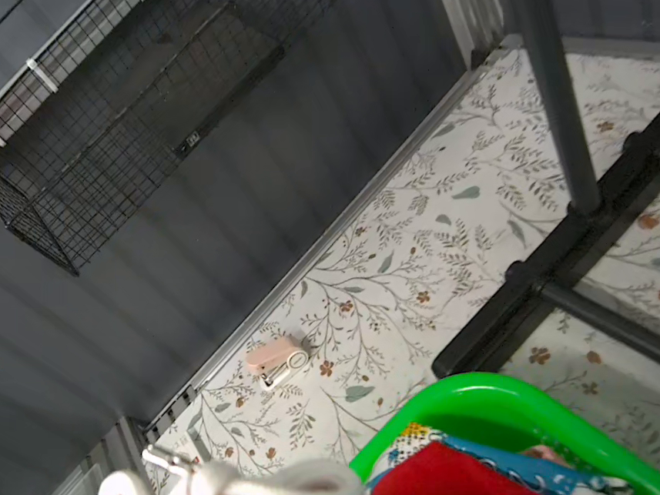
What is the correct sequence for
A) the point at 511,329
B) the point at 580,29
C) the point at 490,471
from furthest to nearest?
the point at 580,29 > the point at 511,329 > the point at 490,471

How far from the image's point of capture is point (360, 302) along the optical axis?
609mm

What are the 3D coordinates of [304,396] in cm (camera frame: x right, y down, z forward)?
(-3.2, 15.3, 56.3)

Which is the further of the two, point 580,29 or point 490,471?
point 580,29

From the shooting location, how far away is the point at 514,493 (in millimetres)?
311

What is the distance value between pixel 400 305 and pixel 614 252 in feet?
0.642

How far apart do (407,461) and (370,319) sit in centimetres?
24.6

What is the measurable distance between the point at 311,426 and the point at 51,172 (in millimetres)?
371

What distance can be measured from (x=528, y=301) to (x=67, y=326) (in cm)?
50.7

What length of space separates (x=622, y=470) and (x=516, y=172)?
0.357m

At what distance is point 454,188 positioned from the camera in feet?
2.118

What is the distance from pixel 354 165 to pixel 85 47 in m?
0.399

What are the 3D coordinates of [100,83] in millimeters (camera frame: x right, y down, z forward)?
(-241, -160, 514)

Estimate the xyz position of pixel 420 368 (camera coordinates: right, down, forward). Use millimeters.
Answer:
(82, 111, 523)

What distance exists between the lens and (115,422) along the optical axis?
678mm

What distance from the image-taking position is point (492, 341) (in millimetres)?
479

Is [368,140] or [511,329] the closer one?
[511,329]

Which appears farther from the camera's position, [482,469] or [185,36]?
[185,36]

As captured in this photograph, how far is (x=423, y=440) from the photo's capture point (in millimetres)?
359

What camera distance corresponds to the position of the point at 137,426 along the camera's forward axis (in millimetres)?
691

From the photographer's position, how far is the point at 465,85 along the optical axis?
2.532 feet

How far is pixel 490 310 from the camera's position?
1.590ft

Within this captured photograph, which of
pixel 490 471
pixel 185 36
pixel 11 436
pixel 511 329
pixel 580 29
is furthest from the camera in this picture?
pixel 580 29
